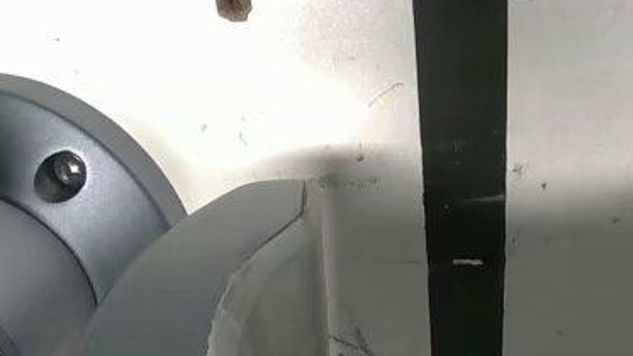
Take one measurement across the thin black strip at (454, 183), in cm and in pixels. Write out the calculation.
Real size ≈ 1.9 cm
Edge pixels: (425, 183), (504, 183)
Size in the image = 504 - 425 = 79 px
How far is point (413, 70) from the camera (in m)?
0.15
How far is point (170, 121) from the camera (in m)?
0.17
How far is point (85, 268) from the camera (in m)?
0.17
